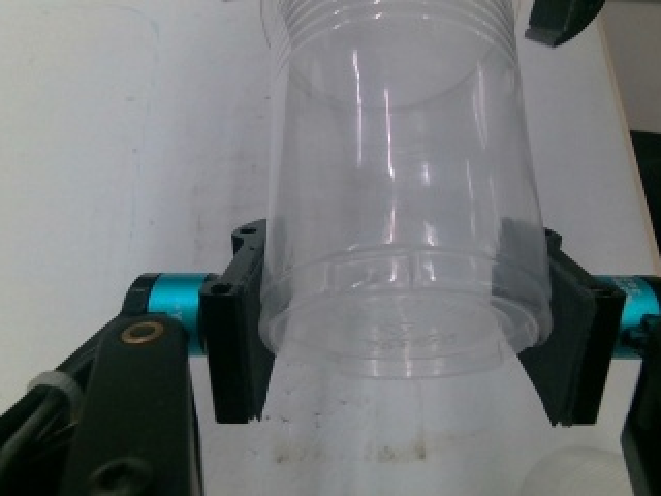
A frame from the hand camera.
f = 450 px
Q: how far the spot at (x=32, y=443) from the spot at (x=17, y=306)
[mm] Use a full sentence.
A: Measured in 3D, the distance from the spot at (x=32, y=443) to the spot at (x=17, y=306) is 228 millimeters.
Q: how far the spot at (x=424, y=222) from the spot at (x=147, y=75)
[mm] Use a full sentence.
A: Measured in 3D, the distance from the spot at (x=424, y=222) to the spot at (x=147, y=75) is 281 millimeters.
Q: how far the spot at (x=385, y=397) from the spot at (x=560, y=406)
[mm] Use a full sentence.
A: Measured in 3D, the distance from the spot at (x=385, y=397) to the spot at (x=560, y=406) is 154 millimeters.
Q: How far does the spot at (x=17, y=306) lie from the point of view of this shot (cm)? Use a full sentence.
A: Seen from the camera, the spot at (x=17, y=306) lies at a depth of 25.0 centimeters.
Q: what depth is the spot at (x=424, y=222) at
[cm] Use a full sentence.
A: The spot at (x=424, y=222) sits 7.5 centimeters from the camera.
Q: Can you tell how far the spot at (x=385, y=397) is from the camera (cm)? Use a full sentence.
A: The distance between the lens and the spot at (x=385, y=397) is 22.8 centimeters.
